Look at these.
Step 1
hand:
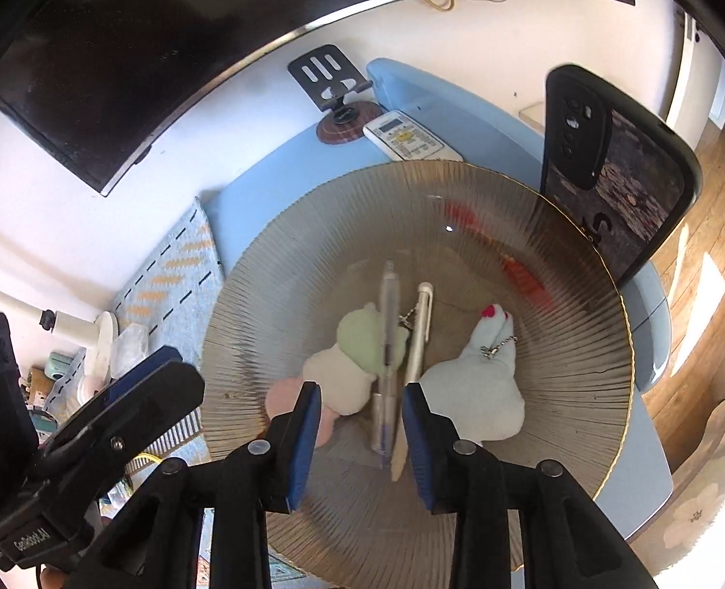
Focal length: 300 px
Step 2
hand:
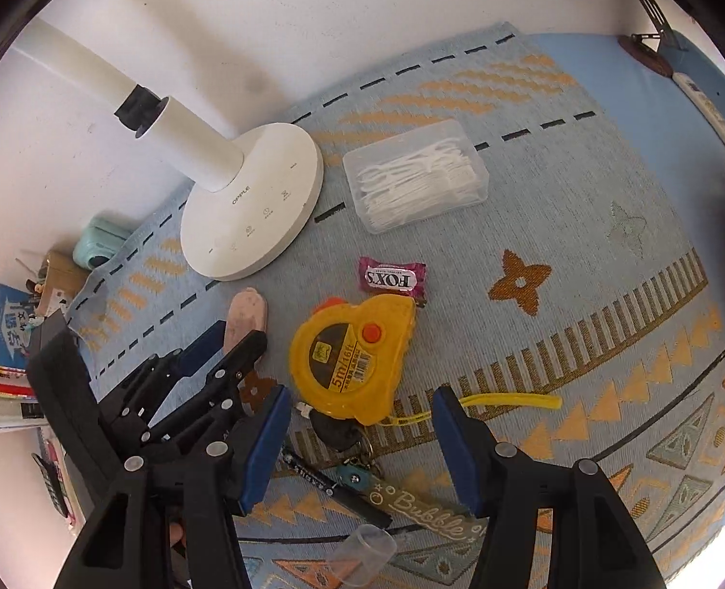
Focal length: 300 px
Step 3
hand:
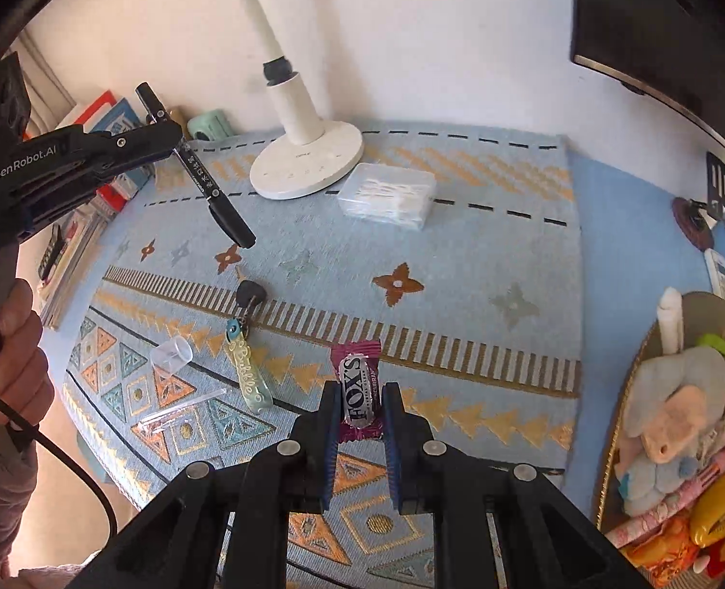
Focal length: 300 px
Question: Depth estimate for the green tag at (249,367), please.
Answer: 22.9 centimeters

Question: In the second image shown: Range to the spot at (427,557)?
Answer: 13.7 centimeters

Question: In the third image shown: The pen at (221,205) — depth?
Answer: 16.3 centimeters

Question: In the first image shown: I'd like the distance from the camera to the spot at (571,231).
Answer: 13.8 centimeters

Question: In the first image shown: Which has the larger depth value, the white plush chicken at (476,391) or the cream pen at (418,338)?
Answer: The cream pen

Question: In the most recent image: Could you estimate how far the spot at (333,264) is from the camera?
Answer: 27.9 centimeters

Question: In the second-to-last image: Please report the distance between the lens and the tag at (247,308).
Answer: 21.1 centimeters

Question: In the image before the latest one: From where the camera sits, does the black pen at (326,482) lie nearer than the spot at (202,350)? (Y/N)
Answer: Y

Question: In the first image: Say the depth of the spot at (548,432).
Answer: 13.8 centimeters

